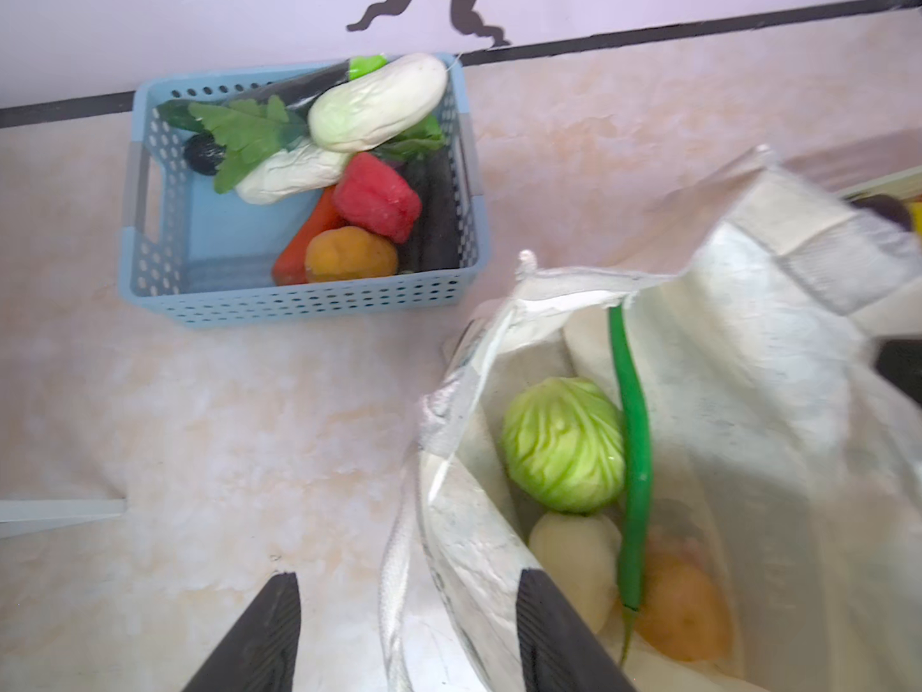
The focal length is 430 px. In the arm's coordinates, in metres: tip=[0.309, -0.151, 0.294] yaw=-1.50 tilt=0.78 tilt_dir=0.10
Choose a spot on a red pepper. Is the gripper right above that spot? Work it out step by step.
Red pepper: pixel (379, 197)
Where the gripper would land: (410, 530)
Gap right in the image ~ -0.023 m
Gap up in the image ~ 0.249 m
Image right, in the arm's axes = (cos(yaw), sin(yaw)) = (cos(-1.50), sin(-1.50)) = (0.071, -0.997)
Image up, in the arm's axes = (-sin(yaw), cos(yaw)) = (0.997, 0.071)
Move = gap right * image right + gap up * image up = -0.023 * (0.071, -0.997) + 0.249 * (0.997, 0.071) = (0.247, 0.041) m
Target = tip + move = (0.309, -0.151) + (0.247, 0.041) = (0.556, -0.110) m
Length of the move = sqrt(0.247**2 + 0.041**2) = 0.250 m
Lined up (within 0.02 m)? 0.250 >= 0.02, so no
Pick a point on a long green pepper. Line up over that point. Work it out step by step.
Long green pepper: pixel (637, 468)
Where the gripper would land: (410, 530)
Gap right in the image ~ 0.158 m
Gap up in the image ~ 0.040 m
Image right, in the arm's axes = (cos(yaw), sin(yaw)) = (cos(-1.50), sin(-1.50)) = (0.071, -0.997)
Image up, in the arm's axes = (-sin(yaw), cos(yaw)) = (0.997, 0.071)
Move = gap right * image right + gap up * image up = 0.158 * (0.071, -0.997) + 0.040 * (0.997, 0.071) = (0.051, -0.155) m
Target = tip + move = (0.309, -0.151) + (0.051, -0.155) = (0.360, -0.306) m
Length of the move = sqrt(0.051**2 + (-0.155)**2) = 0.163 m
Lined up before moving (within 0.02 m)? 0.163 >= 0.02, so no
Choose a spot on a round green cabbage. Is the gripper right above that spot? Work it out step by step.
Round green cabbage: pixel (564, 445)
Where the gripper would land: (410, 530)
Gap right in the image ~ 0.109 m
Gap up in the image ~ 0.055 m
Image right, in the arm's axes = (cos(yaw), sin(yaw)) = (cos(-1.50), sin(-1.50)) = (0.071, -0.997)
Image up, in the arm's axes = (-sin(yaw), cos(yaw)) = (0.997, 0.071)
Move = gap right * image right + gap up * image up = 0.109 * (0.071, -0.997) + 0.055 * (0.997, 0.071) = (0.063, -0.105) m
Target = tip + move = (0.309, -0.151) + (0.063, -0.105) = (0.372, -0.256) m
Length of the move = sqrt(0.063**2 + (-0.105)**2) = 0.122 m
Lined up (within 0.02 m)? 0.122 >= 0.02, so no
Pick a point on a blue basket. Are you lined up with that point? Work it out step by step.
Blue basket: pixel (315, 302)
Where the gripper would land: (410, 530)
Gap right in the image ~ -0.079 m
Gap up in the image ~ 0.173 m
Image right, in the arm's axes = (cos(yaw), sin(yaw)) = (cos(-1.50), sin(-1.50)) = (0.071, -0.997)
Image up, in the arm's axes = (-sin(yaw), cos(yaw)) = (0.997, 0.071)
Move = gap right * image right + gap up * image up = -0.079 * (0.071, -0.997) + 0.173 * (0.997, 0.071) = (0.167, 0.091) m
Target = tip + move = (0.309, -0.151) + (0.167, 0.091) = (0.476, -0.060) m
Length of the move = sqrt(0.167**2 + 0.091**2) = 0.190 m
Lined up (within 0.02 m)? 0.190 >= 0.02, so no
